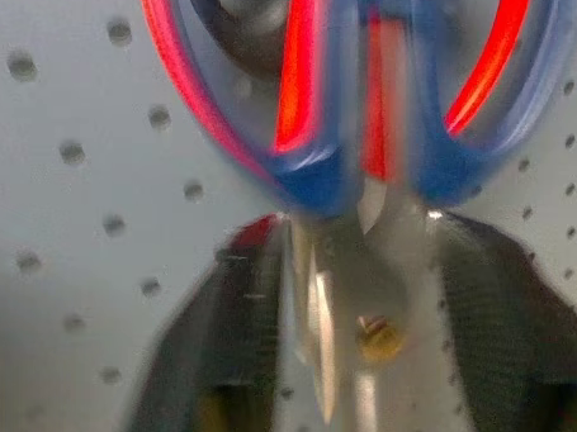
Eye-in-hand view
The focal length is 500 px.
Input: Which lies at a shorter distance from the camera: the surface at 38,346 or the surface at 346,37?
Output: the surface at 346,37
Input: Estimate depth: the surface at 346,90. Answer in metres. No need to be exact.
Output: 0.09 m
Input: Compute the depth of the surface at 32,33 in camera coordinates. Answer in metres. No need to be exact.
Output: 0.12 m
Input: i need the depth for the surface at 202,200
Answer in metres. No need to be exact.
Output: 0.15 m
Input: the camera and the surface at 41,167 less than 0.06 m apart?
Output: no
